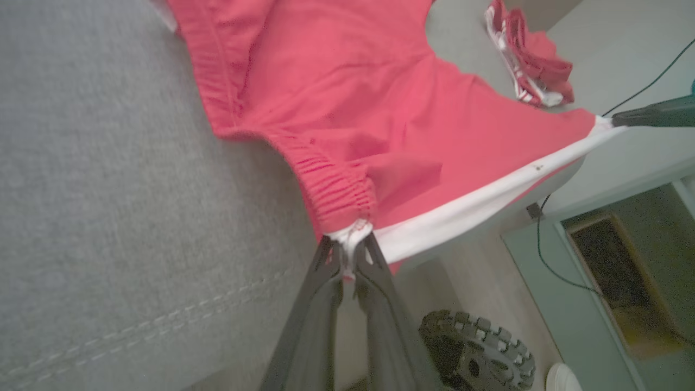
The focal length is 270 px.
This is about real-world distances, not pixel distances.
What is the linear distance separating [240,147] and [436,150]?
0.150m

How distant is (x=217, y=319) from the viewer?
138 mm

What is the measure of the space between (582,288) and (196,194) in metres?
0.939

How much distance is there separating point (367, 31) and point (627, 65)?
3.098 feet

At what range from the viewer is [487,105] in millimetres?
257

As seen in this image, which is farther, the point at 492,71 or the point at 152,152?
the point at 492,71

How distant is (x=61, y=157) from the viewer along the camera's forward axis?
0.366 feet

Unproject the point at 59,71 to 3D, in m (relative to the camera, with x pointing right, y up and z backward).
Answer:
(-0.139, 0.065, -0.119)

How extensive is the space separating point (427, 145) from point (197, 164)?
16.7cm

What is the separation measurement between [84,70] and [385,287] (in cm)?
17.5

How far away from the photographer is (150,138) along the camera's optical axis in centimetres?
13.2

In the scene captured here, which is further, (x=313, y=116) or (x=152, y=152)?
(x=313, y=116)

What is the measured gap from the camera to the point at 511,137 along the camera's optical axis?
244mm

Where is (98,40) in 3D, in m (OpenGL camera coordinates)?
(-0.131, 0.088, -0.131)

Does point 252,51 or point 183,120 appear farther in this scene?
point 252,51

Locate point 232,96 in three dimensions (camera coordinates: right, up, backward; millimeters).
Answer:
(-65, 62, -148)

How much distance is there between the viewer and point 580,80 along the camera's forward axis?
0.787 m

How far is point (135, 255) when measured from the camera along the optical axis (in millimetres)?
120

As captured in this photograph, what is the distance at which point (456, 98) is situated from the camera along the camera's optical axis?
24.7 centimetres

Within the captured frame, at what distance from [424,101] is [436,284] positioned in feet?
1.687

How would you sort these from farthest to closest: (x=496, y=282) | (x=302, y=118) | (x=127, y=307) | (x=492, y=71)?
1. (x=496, y=282)
2. (x=492, y=71)
3. (x=302, y=118)
4. (x=127, y=307)

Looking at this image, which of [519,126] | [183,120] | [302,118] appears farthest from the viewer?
[519,126]

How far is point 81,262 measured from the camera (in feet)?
0.358
